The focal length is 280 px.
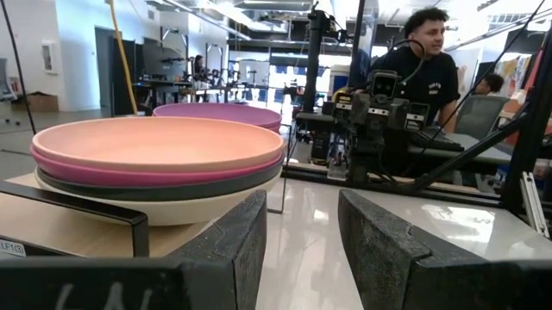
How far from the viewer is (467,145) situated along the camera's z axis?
1.021 m

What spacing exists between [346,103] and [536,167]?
1.742 feet

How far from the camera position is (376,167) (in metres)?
0.751

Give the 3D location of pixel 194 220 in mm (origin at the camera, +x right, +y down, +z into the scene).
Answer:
(-58, 44, 194)

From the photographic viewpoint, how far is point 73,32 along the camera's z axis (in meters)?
4.761

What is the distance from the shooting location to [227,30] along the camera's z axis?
15.310ft

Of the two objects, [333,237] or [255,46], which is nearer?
[333,237]

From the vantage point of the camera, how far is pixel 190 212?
0.188 meters

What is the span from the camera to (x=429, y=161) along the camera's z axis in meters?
0.972

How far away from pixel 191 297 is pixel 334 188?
0.691m

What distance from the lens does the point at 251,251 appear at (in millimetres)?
77

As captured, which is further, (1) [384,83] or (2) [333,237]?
(1) [384,83]

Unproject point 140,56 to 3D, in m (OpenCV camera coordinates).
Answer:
(-1.783, -1.308, 3.576)

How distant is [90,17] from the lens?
4.846m

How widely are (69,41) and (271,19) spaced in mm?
3503

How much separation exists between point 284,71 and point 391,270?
436.0 centimetres

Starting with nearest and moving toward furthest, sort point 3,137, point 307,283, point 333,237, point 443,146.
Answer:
point 307,283, point 333,237, point 443,146, point 3,137

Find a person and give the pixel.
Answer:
[422, 59]
